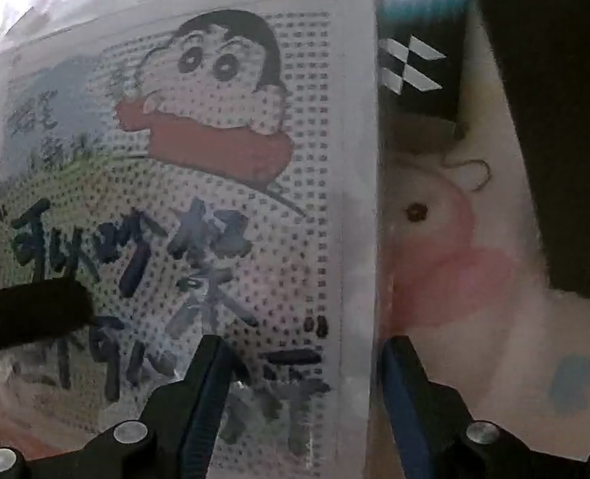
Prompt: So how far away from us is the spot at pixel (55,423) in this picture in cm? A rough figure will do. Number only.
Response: 15

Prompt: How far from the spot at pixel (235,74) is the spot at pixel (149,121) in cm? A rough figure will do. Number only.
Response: 3

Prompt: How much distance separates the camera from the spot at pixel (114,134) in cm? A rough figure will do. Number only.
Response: 14

